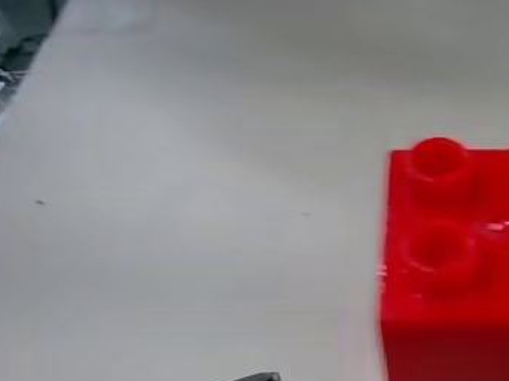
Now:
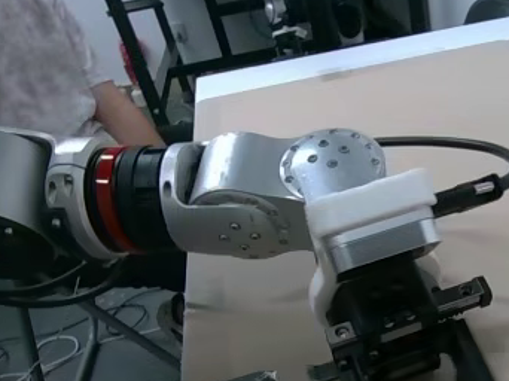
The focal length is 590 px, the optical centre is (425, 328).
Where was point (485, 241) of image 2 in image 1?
out of view
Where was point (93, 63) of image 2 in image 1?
out of view
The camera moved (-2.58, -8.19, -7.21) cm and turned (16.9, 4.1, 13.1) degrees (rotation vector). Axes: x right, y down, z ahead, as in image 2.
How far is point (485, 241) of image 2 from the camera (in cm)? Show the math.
Match in image 1: out of view, so can't triangulate
Depth: about 37.7 cm
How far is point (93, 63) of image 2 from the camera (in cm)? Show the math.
Match in image 1: out of view, so can't triangulate
Depth: about 104.5 cm
